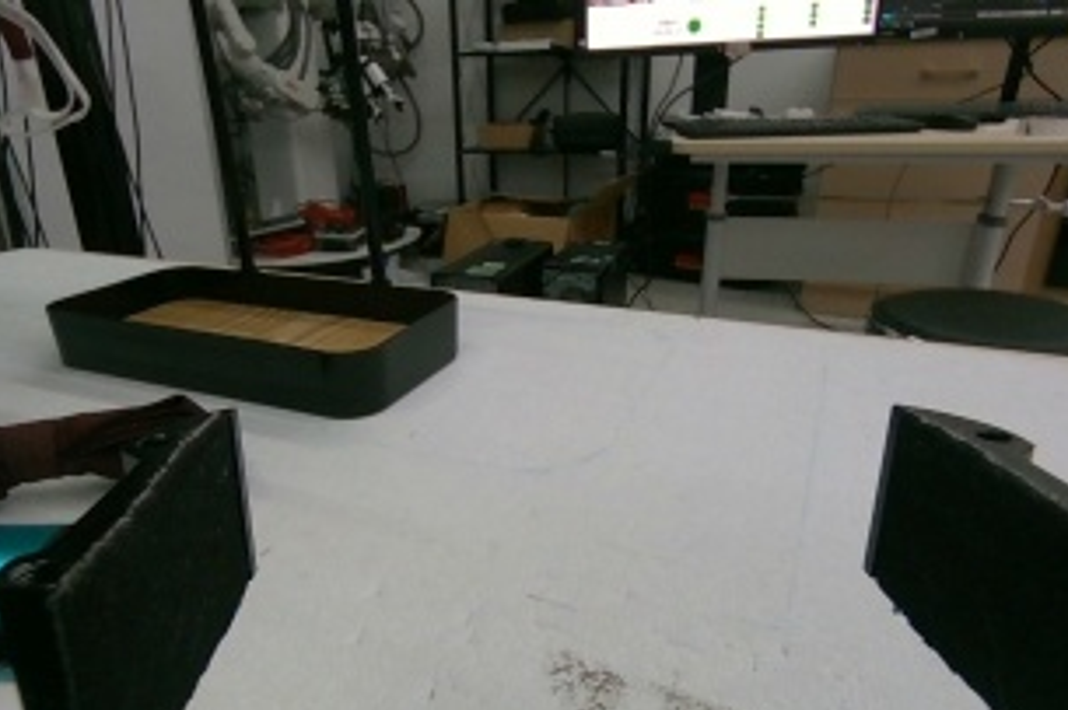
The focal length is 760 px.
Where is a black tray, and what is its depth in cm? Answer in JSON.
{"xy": [271, 368], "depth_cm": 32.7}
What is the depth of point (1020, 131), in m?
1.326
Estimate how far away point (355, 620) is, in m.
0.206
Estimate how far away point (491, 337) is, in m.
0.415
